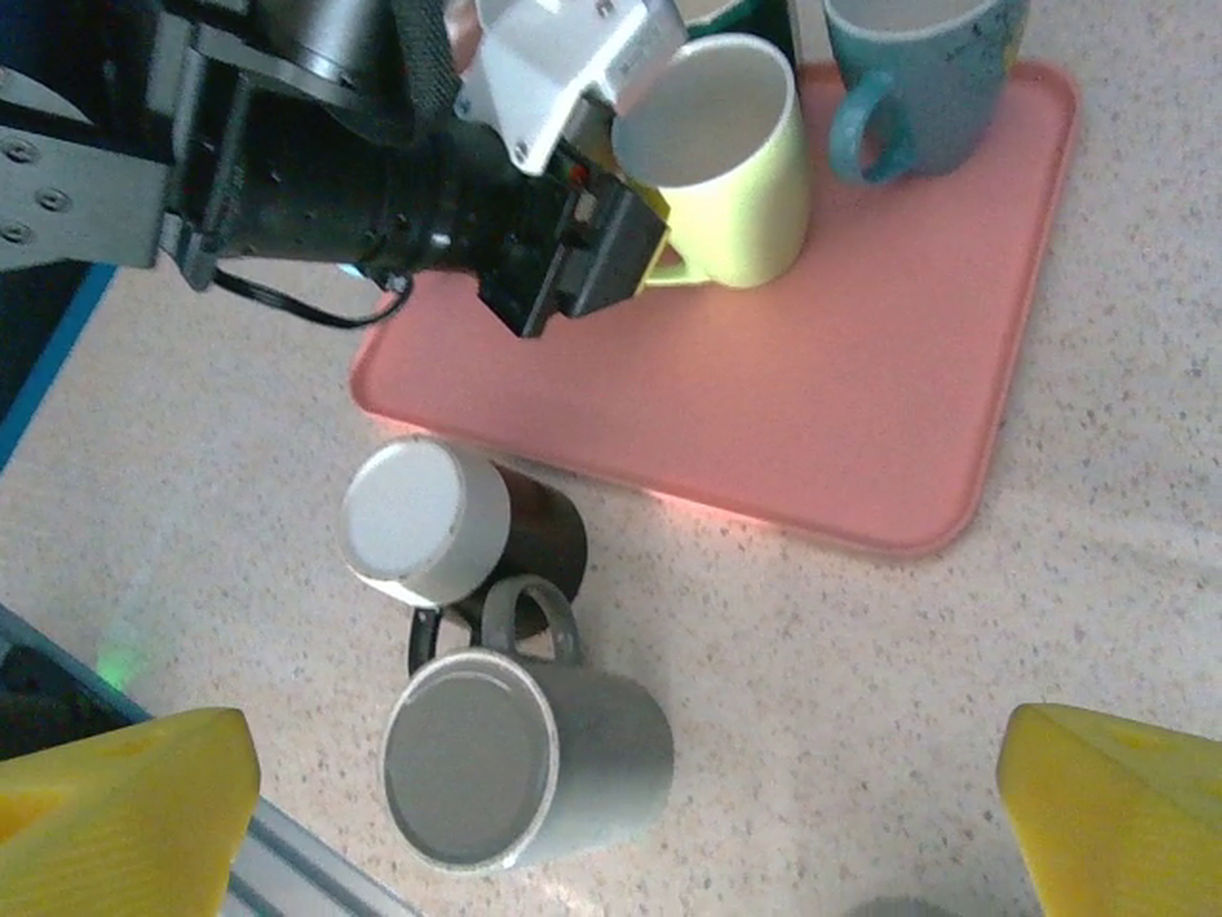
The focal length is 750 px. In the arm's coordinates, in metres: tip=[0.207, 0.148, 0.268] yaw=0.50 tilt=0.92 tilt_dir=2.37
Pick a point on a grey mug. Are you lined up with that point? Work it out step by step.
Grey mug: at (526, 767)
Where the gripper would land if it went straight down: (850, 768)
Error right in the picture ≈ -0.094 m
Error up in the picture ≈ 0.001 m
Picture right, in the arm's axes = (cos(yaw), sin(yaw)) = (cos(0.50), sin(0.50)) = (0.878, 0.479)
Picture up, in the arm's axes = (-sin(yaw), cos(yaw)) = (-0.479, 0.878)
Move = error right × picture right + error up × picture up = -0.094 × (0.878, 0.479) + 0.001 × (-0.479, 0.878) = (-0.083, -0.044) m
New position = tip + move = (0.207, 0.148) + (-0.083, -0.044) = (0.124, 0.104) m
Distance to move = √((-0.083)² + (-0.044)²) = 0.094 m
Lined up (within 0.02 m)? 0.094 ≥ 0.02, so no
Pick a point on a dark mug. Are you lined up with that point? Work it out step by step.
Dark mug: at (430, 522)
Where the gripper would land if it went straight down: (850, 768)
Error right in the picture ≈ -0.146 m
Error up in the picture ≈ 0.097 m
Picture right, in the arm's axes = (cos(yaw), sin(yaw)) = (cos(0.50), sin(0.50)) = (0.878, 0.479)
Picture up, in the arm's axes = (-sin(yaw), cos(yaw)) = (-0.479, 0.878)
Move = error right × picture right + error up × picture up = -0.146 × (0.878, 0.479) + 0.097 × (-0.479, 0.878) = (-0.175, 0.015) m
New position = tip + move = (0.207, 0.148) + (-0.175, 0.015) = (0.032, 0.163) m
Distance to move = √((-0.175)² + 0.015²) = 0.176 m
Lined up (within 0.02 m)? 0.176 ≥ 0.02, so no
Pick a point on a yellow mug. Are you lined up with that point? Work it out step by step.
Yellow mug: at (716, 161)
Where the gripper would land if it went straight down: (850, 768)
Error right in the picture ≈ -0.017 m
Error up in the picture ≈ 0.255 m
Picture right, in the arm's axes = (cos(yaw), sin(yaw)) = (cos(0.50), sin(0.50)) = (0.878, 0.479)
Picture up, in the arm's axes = (-sin(yaw), cos(yaw)) = (-0.479, 0.878)
Move = error right × picture right + error up × picture up = -0.017 × (0.878, 0.479) + 0.255 × (-0.479, 0.878) = (-0.137, 0.216) m
New position = tip + move = (0.207, 0.148) + (-0.137, 0.216) = (0.070, 0.364) m
Distance to move = √((-0.137)² + 0.216²) = 0.256 m
Lined up (within 0.02 m)? 0.256 ≥ 0.02, so no
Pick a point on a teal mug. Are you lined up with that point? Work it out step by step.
Teal mug: at (917, 65)
Where the gripper would land if it went straight down: (850, 768)
Error right in the picture ≈ 0.071 m
Error up in the picture ≈ 0.266 m
Picture right, in the arm's axes = (cos(yaw), sin(yaw)) = (cos(0.50), sin(0.50)) = (0.878, 0.479)
Picture up, in the arm's axes = (-sin(yaw), cos(yaw)) = (-0.479, 0.878)
Move = error right × picture right + error up × picture up = 0.071 × (0.878, 0.479) + 0.266 × (-0.479, 0.878) = (-0.065, 0.268) m
New position = tip + move = (0.207, 0.148) + (-0.065, 0.268) = (0.142, 0.416) m
Distance to move = √((-0.065)² + 0.268²) = 0.276 m
Lined up (within 0.02 m)? 0.276 ≥ 0.02, so no
